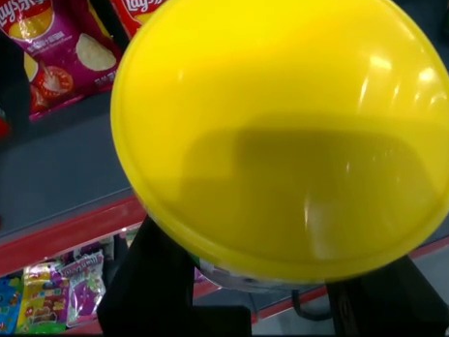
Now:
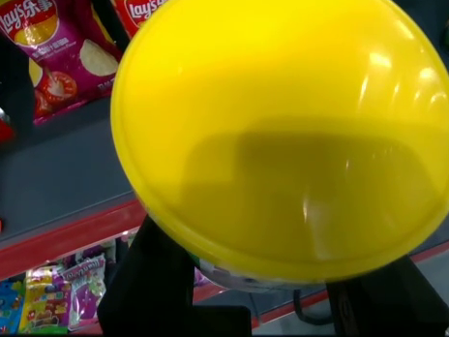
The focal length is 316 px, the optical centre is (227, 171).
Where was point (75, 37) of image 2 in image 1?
[71, 31]
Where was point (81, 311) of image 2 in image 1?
[79, 307]
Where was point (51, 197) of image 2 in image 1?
[48, 193]
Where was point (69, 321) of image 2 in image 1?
[67, 318]
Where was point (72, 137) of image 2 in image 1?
[68, 133]
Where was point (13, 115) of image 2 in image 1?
[8, 111]
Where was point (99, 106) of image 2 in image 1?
[96, 101]
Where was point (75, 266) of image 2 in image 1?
[73, 263]
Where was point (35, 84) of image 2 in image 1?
[30, 79]
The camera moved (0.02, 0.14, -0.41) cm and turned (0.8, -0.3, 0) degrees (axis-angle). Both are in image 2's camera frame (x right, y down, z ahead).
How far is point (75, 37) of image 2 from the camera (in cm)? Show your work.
Match in image 1: (71, 31)
Lens distortion: small
With the camera's turn undone = (71, 31) rotated by (-0.8, 0.3, 0) degrees = (74, 37)
Shift in x = 74 - 75 = -1 px, too small to triangulate
Estimated depth ~ 39.3 cm
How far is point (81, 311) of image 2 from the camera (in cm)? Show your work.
Match in image 1: (79, 307)
Lens distortion: small
With the camera's turn undone = (79, 307) rotated by (-0.8, 0.3, 0) degrees = (80, 312)
Shift in x = 80 - 81 = -1 px, too small to triangulate
Estimated depth ~ 67.6 cm
